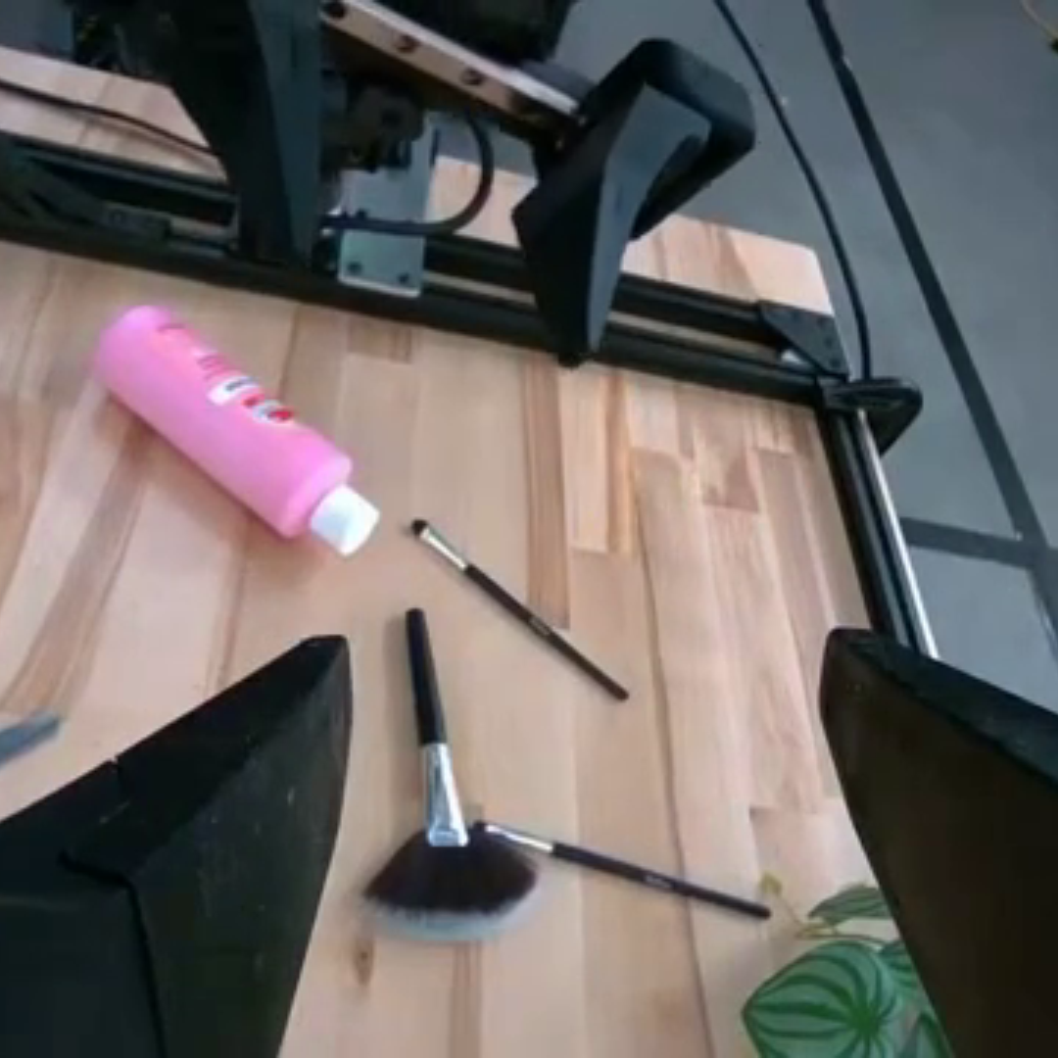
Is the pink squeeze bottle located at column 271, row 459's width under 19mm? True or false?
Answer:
False
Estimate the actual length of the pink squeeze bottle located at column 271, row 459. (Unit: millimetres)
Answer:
164
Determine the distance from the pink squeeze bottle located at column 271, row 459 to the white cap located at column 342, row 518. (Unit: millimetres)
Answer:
43
